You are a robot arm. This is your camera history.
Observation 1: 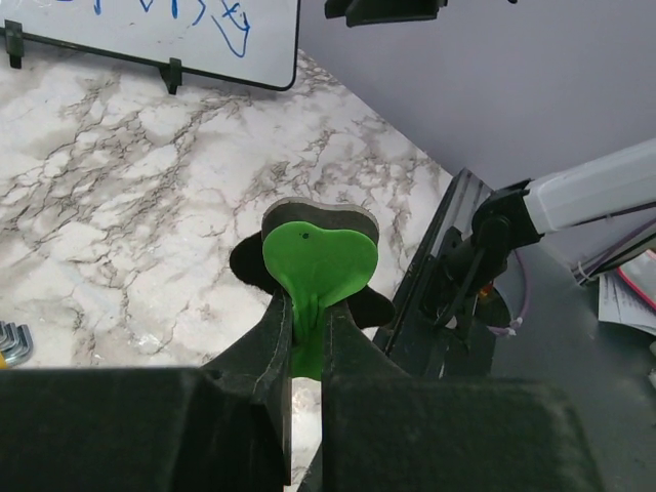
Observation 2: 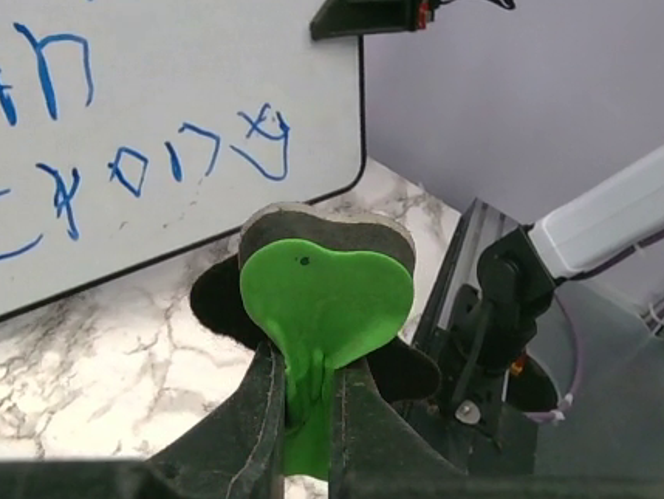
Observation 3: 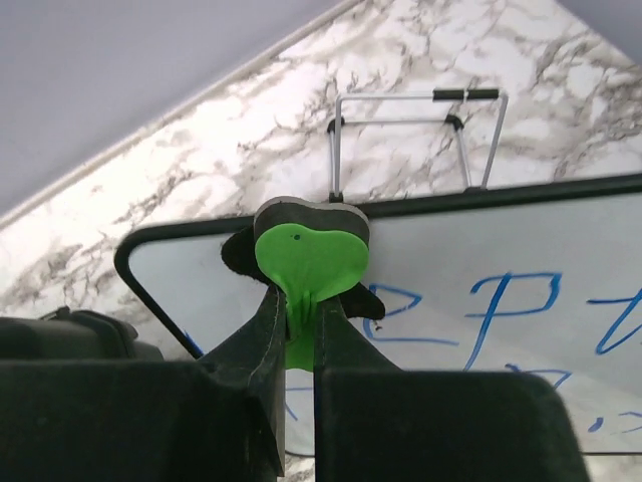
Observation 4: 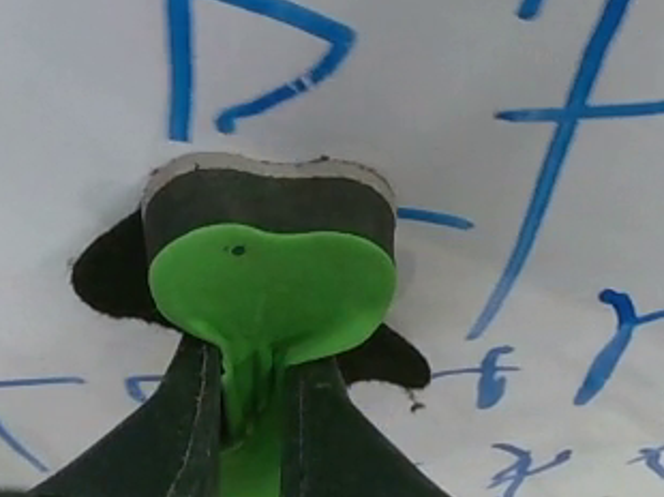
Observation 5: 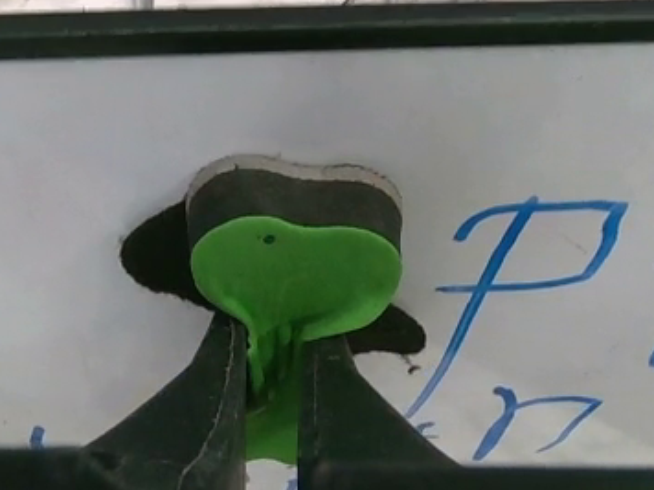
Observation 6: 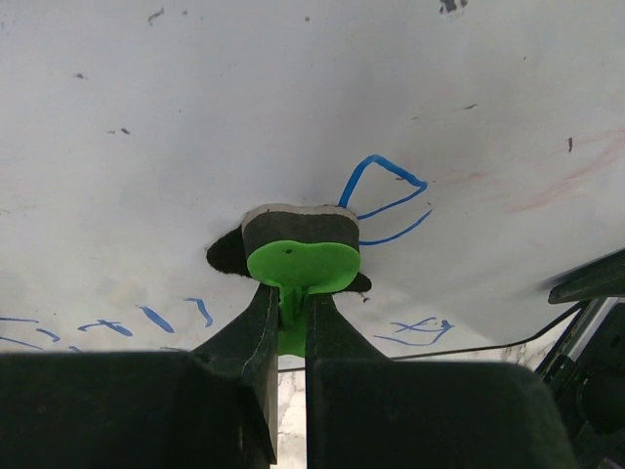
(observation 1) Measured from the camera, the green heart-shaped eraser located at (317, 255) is 4.7 in away.
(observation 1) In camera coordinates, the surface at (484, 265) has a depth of 19.1 in.
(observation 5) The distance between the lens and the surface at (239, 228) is 4.7 in.
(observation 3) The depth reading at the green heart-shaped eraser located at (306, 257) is 4.8 in.
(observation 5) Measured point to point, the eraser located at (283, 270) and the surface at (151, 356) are 2.8 in apart.
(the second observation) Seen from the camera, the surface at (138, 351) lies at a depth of 18.0 in.
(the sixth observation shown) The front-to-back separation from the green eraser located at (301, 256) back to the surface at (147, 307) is 2.3 in.
